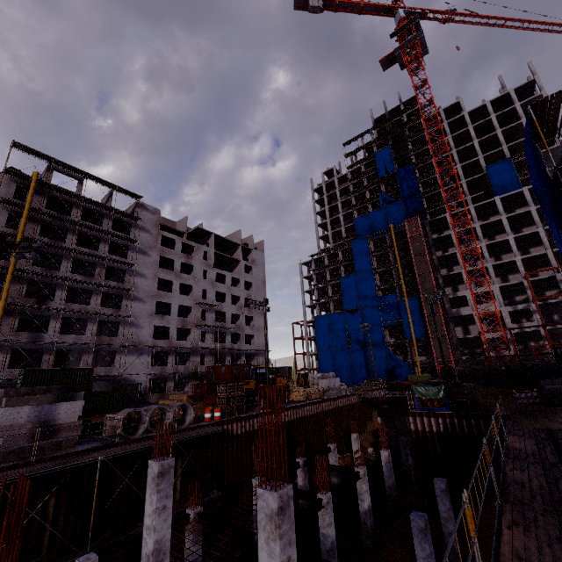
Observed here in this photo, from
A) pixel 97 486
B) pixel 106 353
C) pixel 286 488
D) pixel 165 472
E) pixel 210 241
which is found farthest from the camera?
pixel 210 241

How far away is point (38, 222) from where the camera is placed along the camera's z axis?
34375 mm

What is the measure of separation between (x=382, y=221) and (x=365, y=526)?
197ft

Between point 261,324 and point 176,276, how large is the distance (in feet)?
75.1

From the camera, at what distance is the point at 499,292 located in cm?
4828

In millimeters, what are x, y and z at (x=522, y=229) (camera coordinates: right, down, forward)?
(44258, -9398, 51406)

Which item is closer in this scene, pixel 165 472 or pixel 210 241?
pixel 165 472

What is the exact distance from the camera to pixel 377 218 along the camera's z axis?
2670 inches

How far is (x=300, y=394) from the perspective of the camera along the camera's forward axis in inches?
1304

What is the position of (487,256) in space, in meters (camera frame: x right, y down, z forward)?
(37.10, -4.33, 50.41)

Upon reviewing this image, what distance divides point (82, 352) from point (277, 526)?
39836 mm

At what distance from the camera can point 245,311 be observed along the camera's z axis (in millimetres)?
61281

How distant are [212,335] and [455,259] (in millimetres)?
50597

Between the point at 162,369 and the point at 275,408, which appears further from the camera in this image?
the point at 162,369

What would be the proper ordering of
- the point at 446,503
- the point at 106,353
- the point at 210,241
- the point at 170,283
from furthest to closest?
the point at 210,241, the point at 170,283, the point at 106,353, the point at 446,503

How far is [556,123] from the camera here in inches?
634

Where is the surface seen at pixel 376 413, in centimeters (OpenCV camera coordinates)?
(1534, 2128, 4525)

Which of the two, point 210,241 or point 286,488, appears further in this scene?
point 210,241

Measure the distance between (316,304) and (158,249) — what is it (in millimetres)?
38988

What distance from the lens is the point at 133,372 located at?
40.5 metres

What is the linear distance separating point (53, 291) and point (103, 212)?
1316 cm

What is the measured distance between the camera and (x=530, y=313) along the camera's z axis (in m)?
48.3

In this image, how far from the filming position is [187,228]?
211 feet
